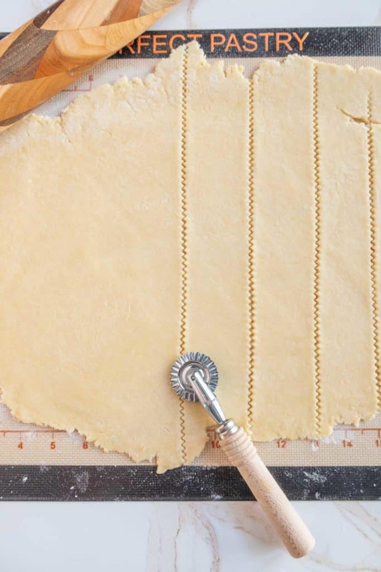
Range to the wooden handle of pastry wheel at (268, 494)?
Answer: Roughly 59.3 centimetres.
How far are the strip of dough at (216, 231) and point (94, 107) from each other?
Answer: 14.2 centimetres
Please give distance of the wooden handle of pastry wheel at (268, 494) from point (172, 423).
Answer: I get 9.2 centimetres.
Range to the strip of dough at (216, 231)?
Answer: 64.4 centimetres from the camera.
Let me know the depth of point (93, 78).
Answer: Around 66.6 centimetres.
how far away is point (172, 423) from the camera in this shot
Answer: 63.0 centimetres from the camera.
